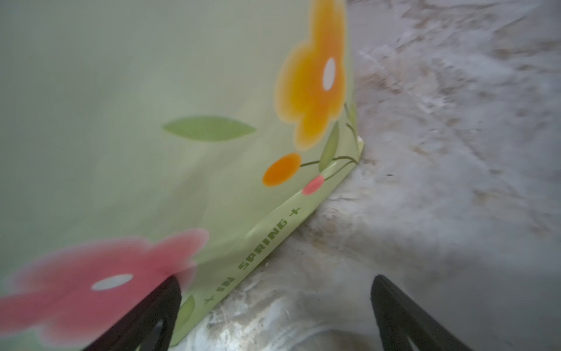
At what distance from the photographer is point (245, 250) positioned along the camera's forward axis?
112 mm

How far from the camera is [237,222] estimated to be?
9.5cm

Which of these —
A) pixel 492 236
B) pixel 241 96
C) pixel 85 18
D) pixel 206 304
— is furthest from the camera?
pixel 206 304

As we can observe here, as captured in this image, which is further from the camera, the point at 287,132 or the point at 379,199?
the point at 379,199

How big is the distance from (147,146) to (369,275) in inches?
4.98

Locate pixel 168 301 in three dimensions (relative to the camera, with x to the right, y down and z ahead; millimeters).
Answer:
(-46, 51, 84)

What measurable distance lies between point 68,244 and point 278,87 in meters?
0.084

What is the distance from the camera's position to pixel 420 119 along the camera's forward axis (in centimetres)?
13.5

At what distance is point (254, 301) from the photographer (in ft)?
0.454

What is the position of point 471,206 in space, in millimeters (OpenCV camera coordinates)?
(106, 16, 107)

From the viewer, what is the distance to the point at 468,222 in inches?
4.13

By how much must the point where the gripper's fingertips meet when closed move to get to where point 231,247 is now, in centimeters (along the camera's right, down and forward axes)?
(-2.3, -1.4, 0.9)

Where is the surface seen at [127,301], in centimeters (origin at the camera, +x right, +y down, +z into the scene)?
(-6.5, 5.2, 8.5)

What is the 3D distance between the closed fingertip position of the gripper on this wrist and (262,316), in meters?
0.056

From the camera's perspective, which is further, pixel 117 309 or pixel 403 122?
pixel 403 122

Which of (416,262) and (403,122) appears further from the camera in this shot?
(403,122)

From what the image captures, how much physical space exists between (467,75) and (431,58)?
0.090 ft

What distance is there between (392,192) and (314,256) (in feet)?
0.210

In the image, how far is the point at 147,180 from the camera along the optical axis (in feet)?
0.210

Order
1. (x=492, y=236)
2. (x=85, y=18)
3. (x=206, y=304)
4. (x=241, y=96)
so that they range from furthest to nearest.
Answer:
1. (x=206, y=304)
2. (x=492, y=236)
3. (x=241, y=96)
4. (x=85, y=18)

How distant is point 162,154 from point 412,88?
170 millimetres

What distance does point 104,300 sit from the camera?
0.261 feet

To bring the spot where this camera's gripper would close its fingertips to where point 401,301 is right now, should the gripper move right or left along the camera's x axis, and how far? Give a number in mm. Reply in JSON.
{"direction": "right", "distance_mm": 48}

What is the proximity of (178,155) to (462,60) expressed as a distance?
19.1cm

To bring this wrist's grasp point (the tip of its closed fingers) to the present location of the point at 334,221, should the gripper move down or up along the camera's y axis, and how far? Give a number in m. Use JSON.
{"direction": "up", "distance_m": 0.020}

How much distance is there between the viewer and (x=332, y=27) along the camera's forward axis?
0.252ft

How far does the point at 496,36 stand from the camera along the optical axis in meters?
0.133
